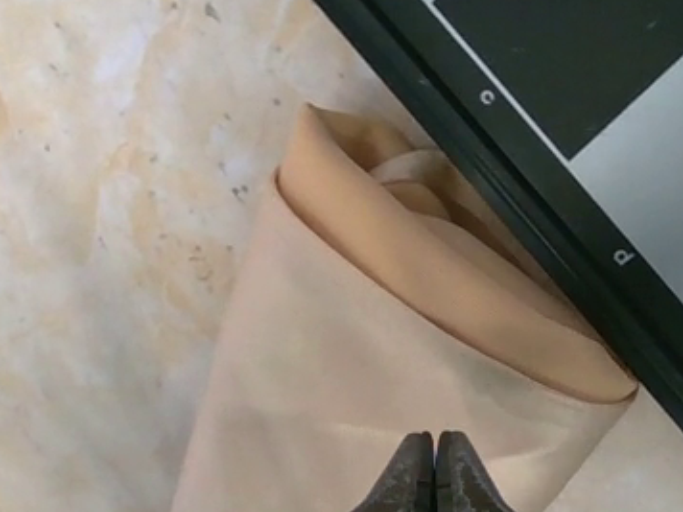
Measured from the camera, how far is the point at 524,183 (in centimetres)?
14.2

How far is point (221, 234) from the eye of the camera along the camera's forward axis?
8.51 inches

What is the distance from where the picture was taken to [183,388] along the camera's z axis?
24.4 cm

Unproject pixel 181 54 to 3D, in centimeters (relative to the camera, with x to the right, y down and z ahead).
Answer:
(-3.6, -4.6, 20.5)

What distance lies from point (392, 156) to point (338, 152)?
0.012 metres

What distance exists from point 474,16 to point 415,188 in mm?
35

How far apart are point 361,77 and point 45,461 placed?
19.4 centimetres

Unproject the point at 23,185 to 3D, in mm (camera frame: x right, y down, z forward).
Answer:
(-89, -19, 254)

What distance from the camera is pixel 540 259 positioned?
0.144 meters

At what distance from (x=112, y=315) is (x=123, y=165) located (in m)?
0.048

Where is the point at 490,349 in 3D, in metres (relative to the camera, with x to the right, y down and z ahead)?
(0.028, 0.017, 0.150)

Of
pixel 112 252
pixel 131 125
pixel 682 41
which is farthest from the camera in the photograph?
pixel 112 252

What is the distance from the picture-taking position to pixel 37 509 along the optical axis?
314mm

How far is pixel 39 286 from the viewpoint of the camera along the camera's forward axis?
26.6cm

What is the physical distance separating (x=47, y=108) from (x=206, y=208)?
56 millimetres

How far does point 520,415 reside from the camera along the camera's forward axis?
5.99 inches

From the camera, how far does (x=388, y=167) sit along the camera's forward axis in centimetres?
16.6

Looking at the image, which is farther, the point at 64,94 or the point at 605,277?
the point at 64,94

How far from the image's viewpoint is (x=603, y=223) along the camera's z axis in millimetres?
137

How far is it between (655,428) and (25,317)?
0.651ft

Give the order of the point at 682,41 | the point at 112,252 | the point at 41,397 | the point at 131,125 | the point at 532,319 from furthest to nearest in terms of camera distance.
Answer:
the point at 41,397
the point at 112,252
the point at 131,125
the point at 532,319
the point at 682,41

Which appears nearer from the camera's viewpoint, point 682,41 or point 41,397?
point 682,41

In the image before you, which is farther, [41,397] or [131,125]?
[41,397]
